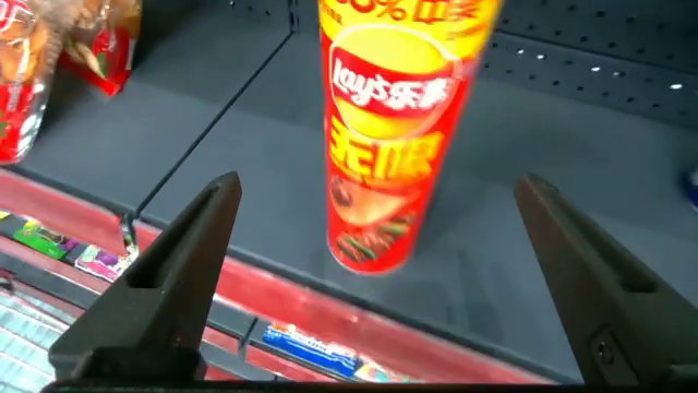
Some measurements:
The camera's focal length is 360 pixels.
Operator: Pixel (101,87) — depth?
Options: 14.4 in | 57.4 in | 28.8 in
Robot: 14.4 in
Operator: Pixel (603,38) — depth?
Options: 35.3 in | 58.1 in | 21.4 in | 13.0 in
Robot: 13.0 in
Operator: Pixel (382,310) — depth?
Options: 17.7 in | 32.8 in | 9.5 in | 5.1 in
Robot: 9.5 in
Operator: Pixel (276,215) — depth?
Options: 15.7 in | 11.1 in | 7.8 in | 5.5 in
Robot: 11.1 in
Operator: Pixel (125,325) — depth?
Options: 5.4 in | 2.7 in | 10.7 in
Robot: 2.7 in
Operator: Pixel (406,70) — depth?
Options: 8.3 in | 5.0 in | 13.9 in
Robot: 5.0 in
